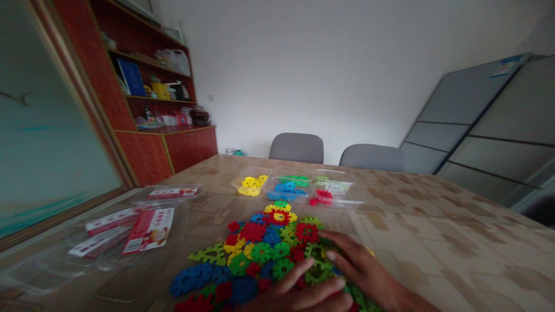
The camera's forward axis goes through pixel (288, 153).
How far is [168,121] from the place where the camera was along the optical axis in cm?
142.9

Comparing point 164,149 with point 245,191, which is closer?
point 245,191

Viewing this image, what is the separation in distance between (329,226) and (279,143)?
0.79 meters

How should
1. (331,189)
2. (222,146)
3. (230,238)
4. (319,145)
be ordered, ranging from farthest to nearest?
(222,146), (319,145), (331,189), (230,238)

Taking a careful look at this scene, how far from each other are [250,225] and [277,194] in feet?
0.53

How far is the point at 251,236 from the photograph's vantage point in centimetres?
29.0

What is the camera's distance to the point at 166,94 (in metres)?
1.29

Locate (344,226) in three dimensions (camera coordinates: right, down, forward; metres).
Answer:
(0.150, 0.258, 0.364)

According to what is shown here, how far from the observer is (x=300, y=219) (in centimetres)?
36.6

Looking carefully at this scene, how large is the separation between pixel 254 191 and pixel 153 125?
157.8 cm

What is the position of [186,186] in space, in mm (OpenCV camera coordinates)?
(-342, 146, 459)

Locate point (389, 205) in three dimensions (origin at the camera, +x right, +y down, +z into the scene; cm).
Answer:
(35.4, 23.8, 47.4)

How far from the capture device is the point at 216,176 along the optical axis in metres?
0.56

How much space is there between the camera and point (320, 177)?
586 millimetres

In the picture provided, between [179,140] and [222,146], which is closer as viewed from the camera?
[179,140]

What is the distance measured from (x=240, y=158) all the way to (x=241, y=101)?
47.48 inches

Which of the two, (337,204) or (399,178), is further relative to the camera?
(399,178)

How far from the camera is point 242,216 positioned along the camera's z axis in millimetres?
365

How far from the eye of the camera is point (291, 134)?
1.02m

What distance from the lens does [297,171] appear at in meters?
0.65

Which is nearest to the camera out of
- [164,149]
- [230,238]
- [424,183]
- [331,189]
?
[230,238]

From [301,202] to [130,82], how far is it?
1.62 m

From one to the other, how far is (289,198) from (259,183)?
13.1 cm
